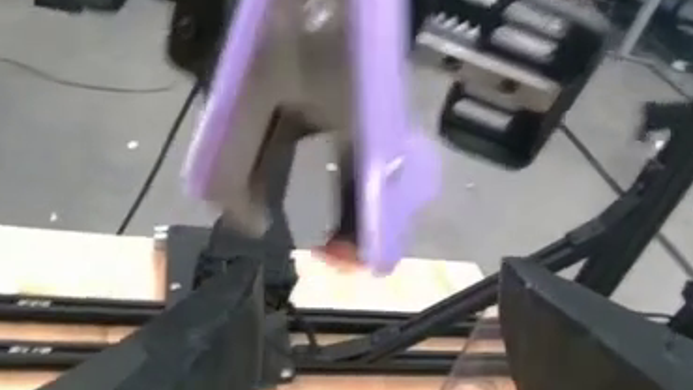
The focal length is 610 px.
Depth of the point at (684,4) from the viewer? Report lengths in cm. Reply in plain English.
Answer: The camera sees the point at (684,4) at a depth of 511.9 cm.
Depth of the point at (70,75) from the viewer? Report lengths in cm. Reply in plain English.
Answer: The camera sees the point at (70,75) at a depth of 250.9 cm.
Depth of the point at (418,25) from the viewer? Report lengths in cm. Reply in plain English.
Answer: The camera sees the point at (418,25) at a depth of 17.5 cm.
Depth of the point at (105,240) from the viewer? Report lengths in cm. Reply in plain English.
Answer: The camera sees the point at (105,240) at a depth of 68.7 cm.
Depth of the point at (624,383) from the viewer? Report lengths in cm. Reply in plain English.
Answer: The camera sees the point at (624,383) at a depth of 7.0 cm.
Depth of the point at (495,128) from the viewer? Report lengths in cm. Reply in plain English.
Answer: The camera sees the point at (495,128) at a depth of 20.7 cm.
